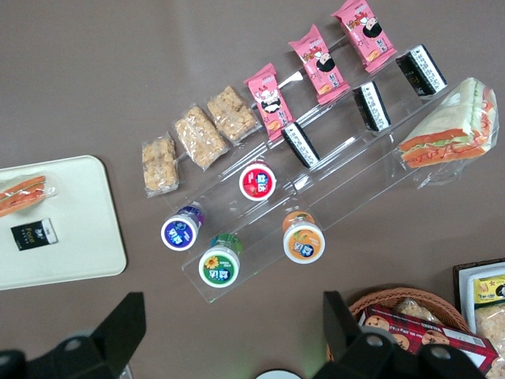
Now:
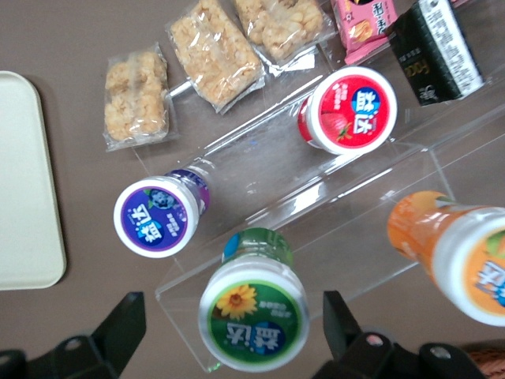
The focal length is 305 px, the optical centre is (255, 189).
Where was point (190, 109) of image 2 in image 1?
[189, 166]
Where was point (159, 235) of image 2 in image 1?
[181, 241]
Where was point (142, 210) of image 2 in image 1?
[173, 230]
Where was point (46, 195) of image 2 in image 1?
[111, 221]
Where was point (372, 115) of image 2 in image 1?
[265, 184]
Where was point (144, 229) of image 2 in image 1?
[174, 238]
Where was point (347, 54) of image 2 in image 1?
[269, 136]
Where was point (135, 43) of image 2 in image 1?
[155, 132]
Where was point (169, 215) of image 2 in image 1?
[184, 231]
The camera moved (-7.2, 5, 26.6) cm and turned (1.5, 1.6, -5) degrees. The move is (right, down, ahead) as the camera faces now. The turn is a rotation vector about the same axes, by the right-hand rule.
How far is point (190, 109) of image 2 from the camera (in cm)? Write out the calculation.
In image 1: (189, 166)
Lens distortion: small
With the camera's turn undone = (189, 166) rotated by (-1.5, -1.6, 5) degrees = (182, 168)
Disparity in y = 168 - 109 = 59 px
Pixels from centre = 168 - 189 = -21 px
Depth = (focal length * move down - pixels from centre * move ahead) / disparity = (305 * 5 - (-21) * 26.6) / 59 = (1525 - (-558.6)) / 59 = 2083.6 / 59 = 35.3 cm
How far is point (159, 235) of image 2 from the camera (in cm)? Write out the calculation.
In image 1: (181, 241)
Lens distortion: small
With the camera's turn undone = (181, 241) rotated by (-1.5, -1.6, 5) degrees = (167, 243)
Disparity in x = 167 - 159 = 8 px, too small to triangulate
Estimated depth ≈ 20.4 cm
